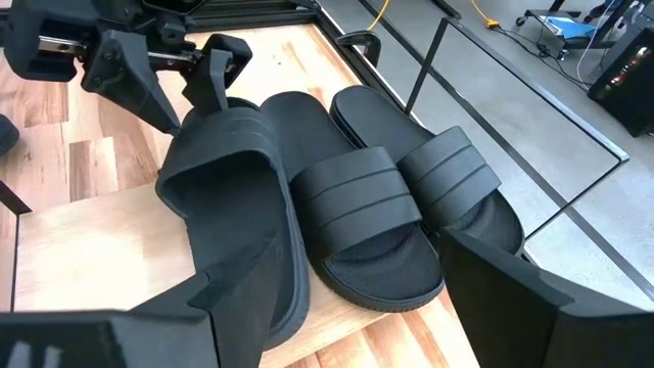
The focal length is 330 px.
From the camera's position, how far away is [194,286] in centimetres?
6.6

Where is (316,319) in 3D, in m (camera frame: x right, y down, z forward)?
(-0.014, 0.108, 0.263)

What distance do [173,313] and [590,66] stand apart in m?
3.779

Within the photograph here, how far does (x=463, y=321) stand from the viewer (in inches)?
3.52

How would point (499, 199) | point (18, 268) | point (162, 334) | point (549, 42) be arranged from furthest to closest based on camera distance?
point (549, 42) > point (499, 199) > point (18, 268) > point (162, 334)

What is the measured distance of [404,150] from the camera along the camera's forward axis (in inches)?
13.69

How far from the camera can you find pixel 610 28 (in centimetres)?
285.8

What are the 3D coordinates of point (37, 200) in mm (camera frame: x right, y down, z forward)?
(-298, 16, 328)

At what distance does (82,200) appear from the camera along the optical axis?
0.946 ft

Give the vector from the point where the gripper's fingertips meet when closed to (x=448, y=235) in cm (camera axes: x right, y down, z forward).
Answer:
(2.4, -0.3, -1.0)

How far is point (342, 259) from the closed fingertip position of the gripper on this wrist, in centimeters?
16.7

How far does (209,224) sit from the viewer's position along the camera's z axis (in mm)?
264

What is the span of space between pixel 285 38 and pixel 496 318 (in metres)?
0.606

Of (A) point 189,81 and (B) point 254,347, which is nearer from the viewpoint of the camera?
(B) point 254,347

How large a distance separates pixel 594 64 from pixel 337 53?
3.389 m

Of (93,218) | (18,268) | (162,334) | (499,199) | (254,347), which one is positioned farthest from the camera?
(499,199)

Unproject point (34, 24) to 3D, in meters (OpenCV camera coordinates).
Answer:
(-0.188, -0.101, 0.205)

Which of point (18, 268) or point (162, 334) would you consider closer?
point (162, 334)

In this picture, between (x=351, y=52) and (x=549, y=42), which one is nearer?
(x=351, y=52)

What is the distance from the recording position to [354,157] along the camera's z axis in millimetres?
276

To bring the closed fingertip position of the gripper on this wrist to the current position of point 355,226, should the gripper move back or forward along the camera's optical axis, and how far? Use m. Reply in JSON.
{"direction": "forward", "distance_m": 0.144}

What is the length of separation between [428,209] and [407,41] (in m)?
2.513

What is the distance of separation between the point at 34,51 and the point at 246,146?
149 mm

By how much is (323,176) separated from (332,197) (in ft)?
0.064

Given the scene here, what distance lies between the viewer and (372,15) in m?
2.679

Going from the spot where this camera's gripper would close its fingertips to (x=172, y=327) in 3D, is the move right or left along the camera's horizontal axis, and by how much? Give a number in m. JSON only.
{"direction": "left", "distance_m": 0.033}

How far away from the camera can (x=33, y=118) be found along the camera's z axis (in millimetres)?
392
